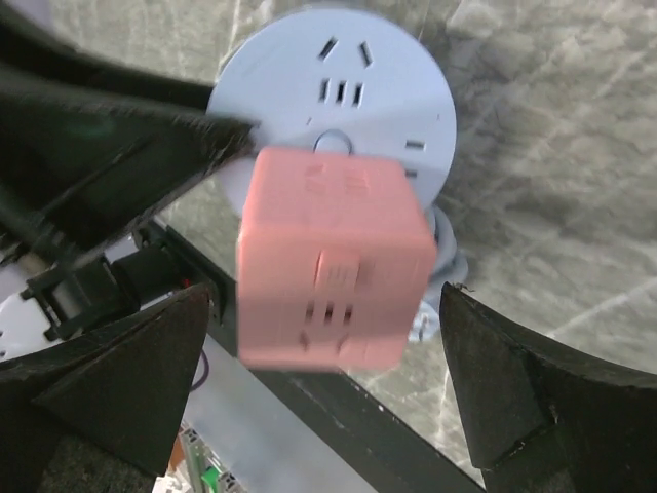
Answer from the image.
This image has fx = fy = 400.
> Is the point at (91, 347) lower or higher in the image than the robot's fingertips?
lower
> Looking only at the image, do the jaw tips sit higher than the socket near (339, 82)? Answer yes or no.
no
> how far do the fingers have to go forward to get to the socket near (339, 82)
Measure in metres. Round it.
0.06 metres
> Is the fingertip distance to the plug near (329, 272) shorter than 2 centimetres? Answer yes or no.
no
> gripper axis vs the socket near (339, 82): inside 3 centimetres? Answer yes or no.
no
